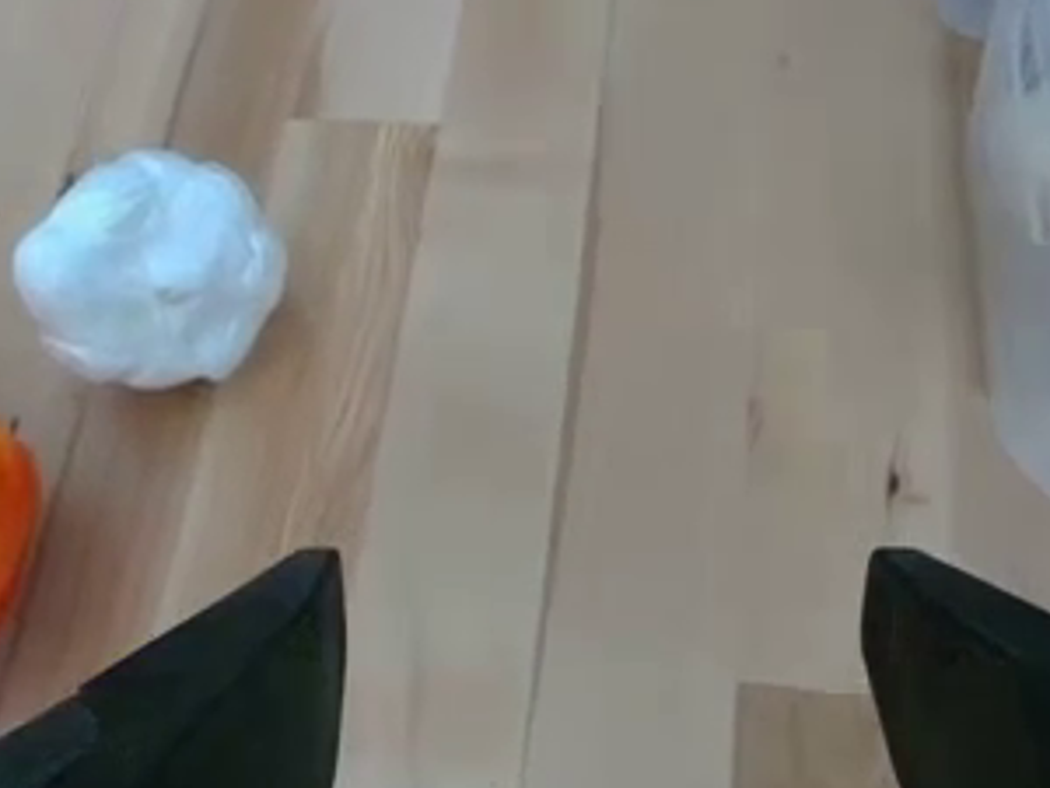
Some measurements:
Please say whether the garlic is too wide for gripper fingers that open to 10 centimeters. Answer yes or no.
no
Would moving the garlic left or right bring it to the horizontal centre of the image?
right
